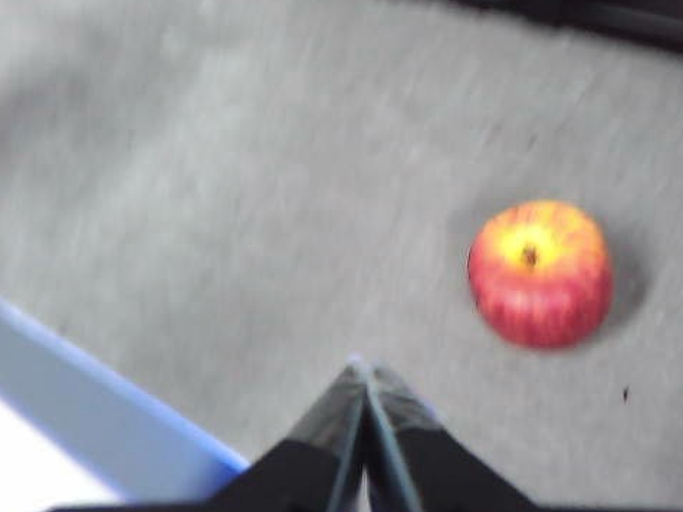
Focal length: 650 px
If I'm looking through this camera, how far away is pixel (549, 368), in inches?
13

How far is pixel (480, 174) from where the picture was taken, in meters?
0.41

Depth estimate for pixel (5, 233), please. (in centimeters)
50

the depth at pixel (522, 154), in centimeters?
41

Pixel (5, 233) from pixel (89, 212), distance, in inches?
3

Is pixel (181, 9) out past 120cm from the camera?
No

